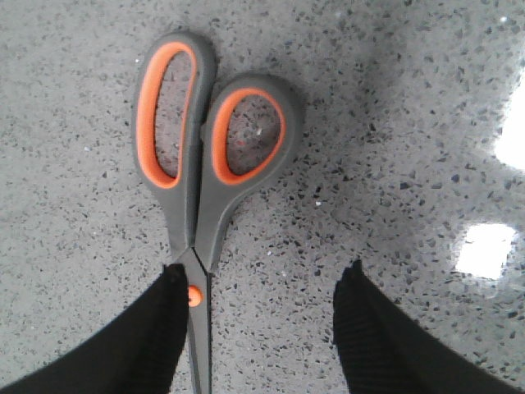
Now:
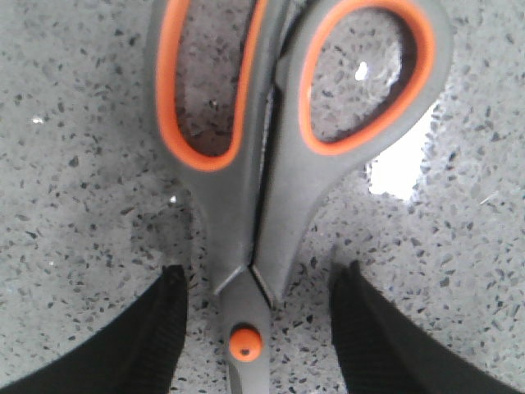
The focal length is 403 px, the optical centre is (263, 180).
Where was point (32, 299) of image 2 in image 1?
[85, 252]
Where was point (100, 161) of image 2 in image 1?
[118, 175]
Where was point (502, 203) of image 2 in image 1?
[352, 224]
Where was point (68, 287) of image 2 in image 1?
[103, 248]
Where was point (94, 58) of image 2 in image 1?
[114, 116]
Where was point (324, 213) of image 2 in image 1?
[241, 219]
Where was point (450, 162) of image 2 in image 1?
[317, 192]
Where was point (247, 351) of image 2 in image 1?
[191, 300]
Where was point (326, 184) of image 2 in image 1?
[232, 202]
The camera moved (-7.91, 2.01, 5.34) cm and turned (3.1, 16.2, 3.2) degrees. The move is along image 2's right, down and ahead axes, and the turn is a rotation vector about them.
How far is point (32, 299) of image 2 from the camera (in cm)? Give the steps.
Match in image 1: (85, 252)
Lens distortion: small
Corrected for the turn = (85, 252) rotated by (-3.1, -16.2, -3.2) degrees = (-73, 307)
Shift in x = -73 - 32 = -105 px
Pixels from centre = -73 - 263 = -336 px
Depth = (focal length * move right - pixels from centre * move ahead) / shift = (403 * (-7.91) - (-336) * 5.34) / (-105) = (-3187.73 - (-1794.24)) / (-105) = -1393.49 / (-105) = 13.3 cm
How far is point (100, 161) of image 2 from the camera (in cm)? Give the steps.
Match in image 1: (118, 175)
Lens distortion: small
Corrected for the turn = (118, 175) rotated by (-3.1, -16.2, -3.2) degrees = (-29, 211)
Shift in x = -29 - 100 = -129 px
Pixels from centre = -29 - 263 = -292 px
Depth = (focal length * move right - pixels from centre * move ahead) / shift = (403 * (-7.91) - (-292) * 5.34) / (-129) = (-3187.73 - (-1559.28)) / (-129) = -1628.45 / (-129) = 12.6 cm
